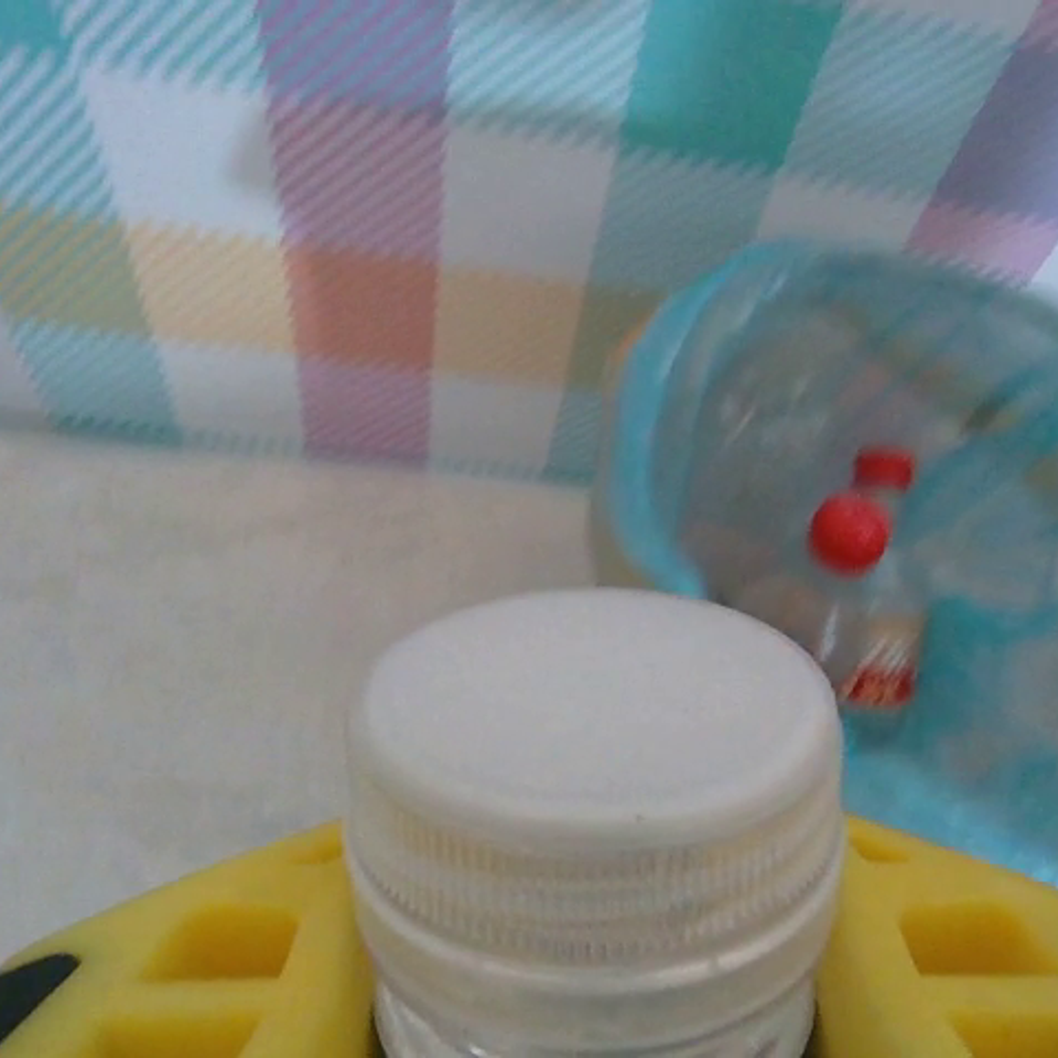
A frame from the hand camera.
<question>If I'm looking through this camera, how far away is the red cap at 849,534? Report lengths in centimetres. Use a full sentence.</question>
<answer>Relative to the camera, the red cap at 849,534 sits at a depth of 33.7 centimetres.</answer>
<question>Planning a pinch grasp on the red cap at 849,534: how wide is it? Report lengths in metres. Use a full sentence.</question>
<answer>The physical width of the red cap at 849,534 comes out to 0.031 metres.</answer>
